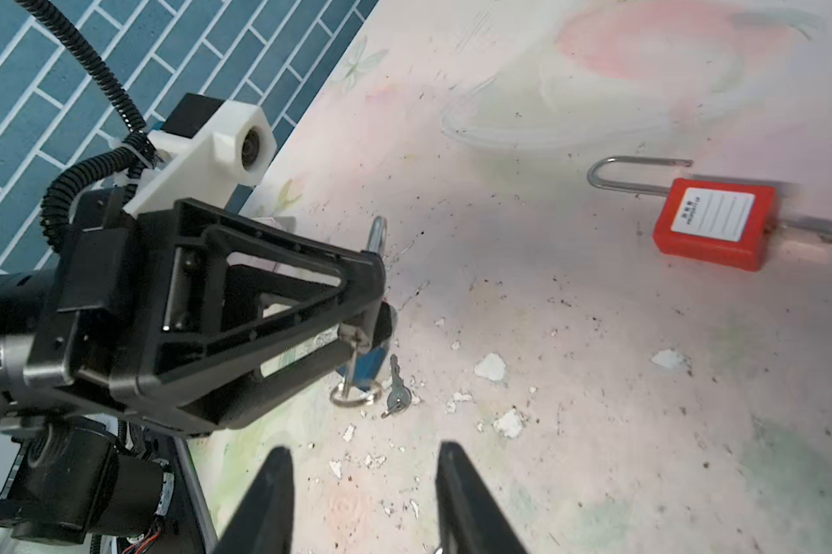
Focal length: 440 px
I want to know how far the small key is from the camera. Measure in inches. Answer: about 13.1 inches
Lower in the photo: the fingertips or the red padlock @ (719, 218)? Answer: the fingertips
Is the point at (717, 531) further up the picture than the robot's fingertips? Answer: no
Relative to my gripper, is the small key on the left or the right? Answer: right
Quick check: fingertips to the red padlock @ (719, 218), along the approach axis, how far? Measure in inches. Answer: about 5.7 inches
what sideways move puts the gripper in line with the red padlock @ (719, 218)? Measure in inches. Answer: 7.7 inches right
